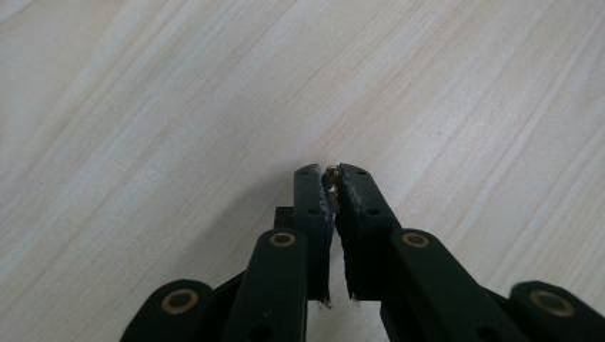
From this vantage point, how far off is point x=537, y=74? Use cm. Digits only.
12.9
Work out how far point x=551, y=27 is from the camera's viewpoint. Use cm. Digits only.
13.1
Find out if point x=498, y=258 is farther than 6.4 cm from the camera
Yep.
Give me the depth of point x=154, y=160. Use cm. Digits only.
11.2
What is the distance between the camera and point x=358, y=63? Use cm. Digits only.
12.2
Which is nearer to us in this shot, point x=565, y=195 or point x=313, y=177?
point x=313, y=177
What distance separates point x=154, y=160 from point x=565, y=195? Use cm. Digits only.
16.1
